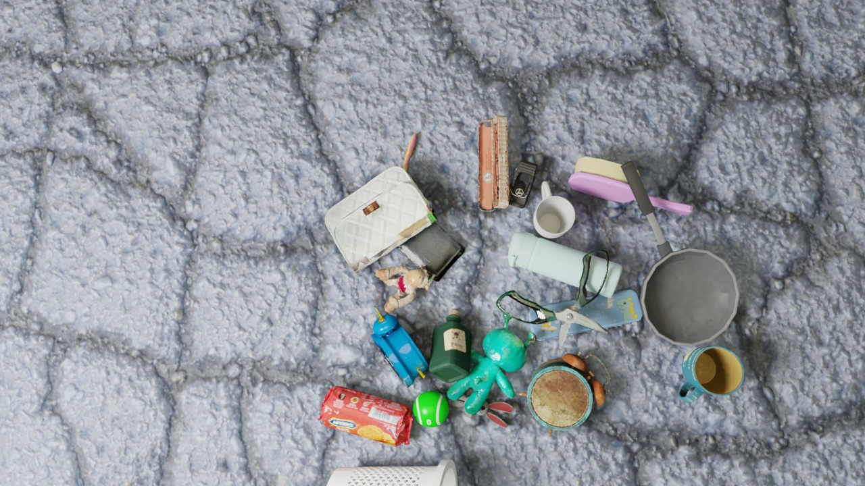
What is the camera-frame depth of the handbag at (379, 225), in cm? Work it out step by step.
Edges: (337, 246), (420, 190)
Actual span across the view ≈ 19.1 cm
Apparent span = √((420 - 337)² + (246 - 190)²) = 100 px
Focal length ≈ 620 px
Distance = focal length × actual span / apparent span = 620 × 19.1 / 100 = 118.4 cm
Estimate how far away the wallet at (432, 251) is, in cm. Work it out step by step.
Edges: (404, 242), (442, 277)
Actual span across the view ≈ 9.9 cm
Apparent span = √((442 - 404)² + (277 - 242)²) = 52 px
Distance = focal length × actual span / apparent span = 620 × 9.9 / 52 = 118.0 cm
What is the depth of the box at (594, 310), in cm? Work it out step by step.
Edges: (530, 325), (641, 304)
Actual span across the view ≈ 21.0 cm
Apparent span = √((641 - 530)² + (325 - 304)²) = 113 px
Distance = focal length × actual span / apparent span = 620 × 21.0 / 113 = 115.2 cm
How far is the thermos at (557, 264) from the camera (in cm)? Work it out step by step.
Edges: (509, 245), (618, 281)
Actual span across the view ≈ 21.4 cm
Apparent span = √((618 - 509)² + (281 - 245)²) = 115 px
Distance = focal length × actual span / apparent span = 620 × 21.4 / 115 = 115.4 cm
